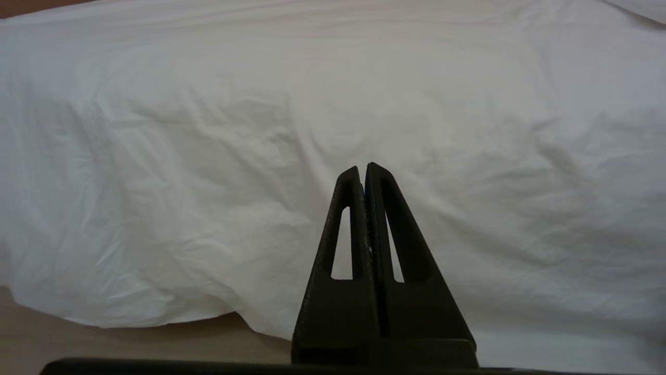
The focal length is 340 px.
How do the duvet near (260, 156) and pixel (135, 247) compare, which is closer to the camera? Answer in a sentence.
Checking the duvet near (260, 156) against pixel (135, 247), the one with less depth is the duvet near (260, 156).

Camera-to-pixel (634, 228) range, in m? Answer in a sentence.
Pixel (634, 228) sits 0.407 m from the camera.

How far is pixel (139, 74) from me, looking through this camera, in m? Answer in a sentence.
The camera is separated from pixel (139, 74) by 0.470 m.

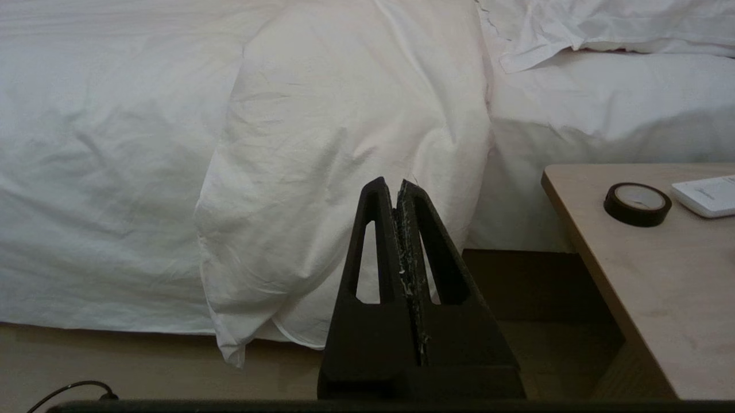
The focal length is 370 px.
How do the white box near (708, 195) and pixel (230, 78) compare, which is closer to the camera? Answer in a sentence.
Checking the white box near (708, 195) against pixel (230, 78), the one with less depth is the white box near (708, 195).

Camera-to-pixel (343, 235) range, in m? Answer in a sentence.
Pixel (343, 235) sits 0.437 m from the camera.

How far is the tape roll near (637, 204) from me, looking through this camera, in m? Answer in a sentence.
The camera is separated from the tape roll near (637, 204) by 0.369 m.

